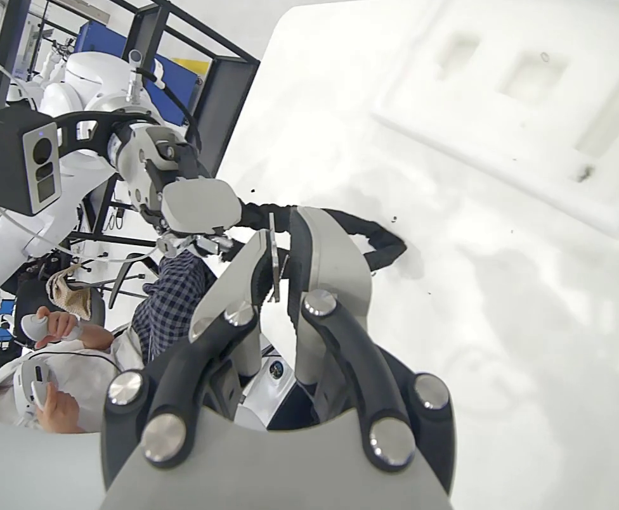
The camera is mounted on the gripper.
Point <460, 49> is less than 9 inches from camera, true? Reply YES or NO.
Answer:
NO
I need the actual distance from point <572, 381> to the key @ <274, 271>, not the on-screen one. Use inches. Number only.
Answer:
13.2
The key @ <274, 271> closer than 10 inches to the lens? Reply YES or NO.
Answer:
YES
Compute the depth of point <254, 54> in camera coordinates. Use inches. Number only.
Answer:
65.3
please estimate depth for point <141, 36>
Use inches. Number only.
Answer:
35.2
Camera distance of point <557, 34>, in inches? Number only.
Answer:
11.0
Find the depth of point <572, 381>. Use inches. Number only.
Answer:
11.5
